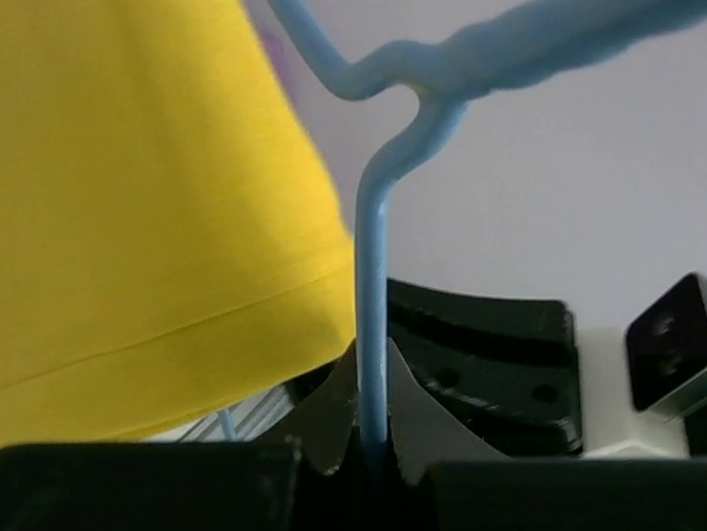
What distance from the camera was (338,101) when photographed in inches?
25.15

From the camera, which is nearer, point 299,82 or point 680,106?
point 680,106

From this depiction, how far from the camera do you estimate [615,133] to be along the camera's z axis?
53.6 centimetres

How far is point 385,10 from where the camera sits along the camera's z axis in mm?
588

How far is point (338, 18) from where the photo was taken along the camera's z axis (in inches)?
24.00

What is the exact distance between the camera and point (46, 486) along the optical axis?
3.3 centimetres

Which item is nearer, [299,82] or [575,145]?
[575,145]

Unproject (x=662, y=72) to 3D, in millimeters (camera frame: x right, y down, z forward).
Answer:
(294, -184, 505)

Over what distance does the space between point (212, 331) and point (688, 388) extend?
147 millimetres

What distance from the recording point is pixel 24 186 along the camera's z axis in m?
0.144

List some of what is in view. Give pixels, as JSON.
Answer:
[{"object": "blue hanger", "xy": [374, 268]}]

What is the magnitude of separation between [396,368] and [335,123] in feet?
1.859

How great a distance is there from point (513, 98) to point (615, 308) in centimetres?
25.7

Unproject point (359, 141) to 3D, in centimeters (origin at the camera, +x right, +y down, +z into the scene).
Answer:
(0.7, -14.7, 64.7)

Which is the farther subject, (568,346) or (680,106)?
(680,106)

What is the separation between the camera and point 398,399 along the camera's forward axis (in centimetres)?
9.9

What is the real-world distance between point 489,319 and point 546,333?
0.067ft

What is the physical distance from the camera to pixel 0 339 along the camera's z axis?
0.471ft
